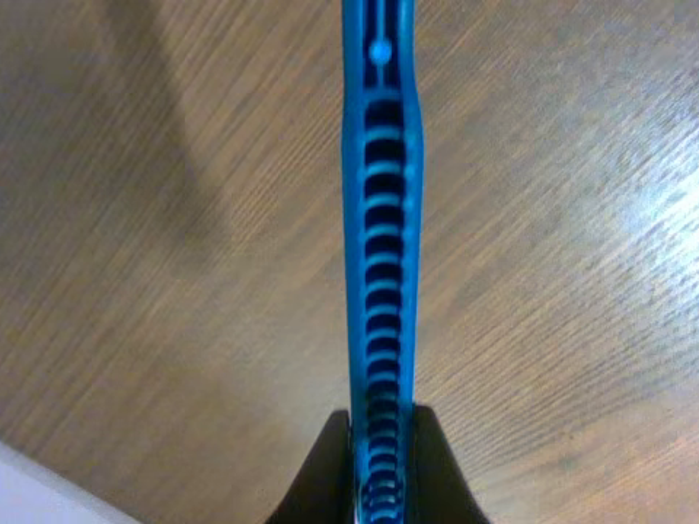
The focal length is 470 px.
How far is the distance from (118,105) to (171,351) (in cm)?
9.4

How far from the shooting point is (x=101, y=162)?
162mm

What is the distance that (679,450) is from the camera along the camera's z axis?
18.5 centimetres

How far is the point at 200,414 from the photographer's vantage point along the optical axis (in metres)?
0.20

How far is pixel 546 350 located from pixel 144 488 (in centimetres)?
19.2

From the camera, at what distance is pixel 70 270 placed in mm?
180

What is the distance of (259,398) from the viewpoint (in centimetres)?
19.6

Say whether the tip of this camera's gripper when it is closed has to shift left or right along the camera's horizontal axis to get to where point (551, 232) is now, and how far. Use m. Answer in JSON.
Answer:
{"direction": "right", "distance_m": 0.064}

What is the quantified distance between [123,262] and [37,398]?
0.278 feet

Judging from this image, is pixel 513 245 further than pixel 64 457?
No

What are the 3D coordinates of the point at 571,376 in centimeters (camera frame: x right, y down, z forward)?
(8.5, 4.4, 17.6)

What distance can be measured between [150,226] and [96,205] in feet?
0.07

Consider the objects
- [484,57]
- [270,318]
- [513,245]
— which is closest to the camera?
[484,57]

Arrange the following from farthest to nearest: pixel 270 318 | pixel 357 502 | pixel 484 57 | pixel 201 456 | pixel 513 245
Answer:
pixel 201 456 > pixel 270 318 > pixel 513 245 > pixel 484 57 > pixel 357 502

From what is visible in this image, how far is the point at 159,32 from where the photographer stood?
143 millimetres

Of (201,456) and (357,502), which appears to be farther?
(201,456)

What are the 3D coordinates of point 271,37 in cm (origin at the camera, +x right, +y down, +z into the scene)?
(-2.3, -6.7, 14.0)

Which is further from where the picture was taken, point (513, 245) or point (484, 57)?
point (513, 245)

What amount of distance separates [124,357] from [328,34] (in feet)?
0.48

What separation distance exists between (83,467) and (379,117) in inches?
9.27

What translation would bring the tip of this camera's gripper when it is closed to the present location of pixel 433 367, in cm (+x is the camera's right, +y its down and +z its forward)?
(2.9, 0.6, 8.6)

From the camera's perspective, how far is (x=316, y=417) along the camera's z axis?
0.20m

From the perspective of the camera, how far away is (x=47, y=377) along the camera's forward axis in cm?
20.3

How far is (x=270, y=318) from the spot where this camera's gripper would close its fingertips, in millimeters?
92

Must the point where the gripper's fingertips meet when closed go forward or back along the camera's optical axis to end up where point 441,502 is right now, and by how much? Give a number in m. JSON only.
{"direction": "back", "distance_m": 0.036}

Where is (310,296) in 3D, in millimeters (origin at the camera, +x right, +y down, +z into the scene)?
(-14, 13, 174)

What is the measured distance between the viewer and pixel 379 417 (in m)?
0.08
